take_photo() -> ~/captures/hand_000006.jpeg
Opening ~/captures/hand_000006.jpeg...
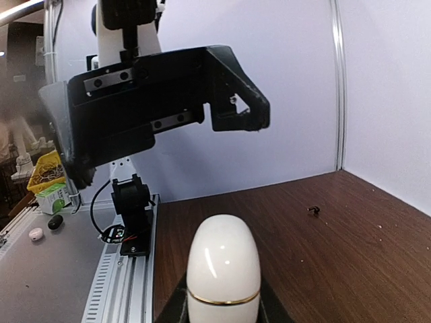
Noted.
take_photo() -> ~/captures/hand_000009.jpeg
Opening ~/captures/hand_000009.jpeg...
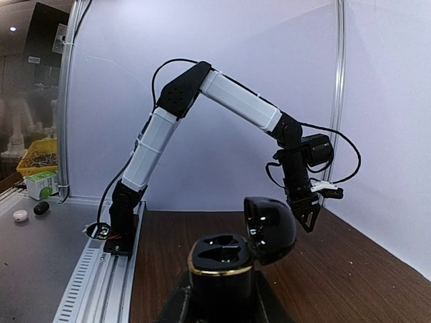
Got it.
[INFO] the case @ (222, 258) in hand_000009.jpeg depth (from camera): 7 cm
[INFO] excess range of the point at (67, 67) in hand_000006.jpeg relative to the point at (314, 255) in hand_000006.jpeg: 16 cm
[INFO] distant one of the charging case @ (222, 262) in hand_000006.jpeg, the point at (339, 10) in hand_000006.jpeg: the point at (339, 10) in hand_000006.jpeg
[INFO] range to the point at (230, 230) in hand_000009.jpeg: 64 cm
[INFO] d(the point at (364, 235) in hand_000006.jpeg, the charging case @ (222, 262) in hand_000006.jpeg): 51 cm
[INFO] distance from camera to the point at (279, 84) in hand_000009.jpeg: 77 cm
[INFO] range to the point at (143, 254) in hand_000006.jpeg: 45 cm
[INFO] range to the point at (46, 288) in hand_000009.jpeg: 29 cm
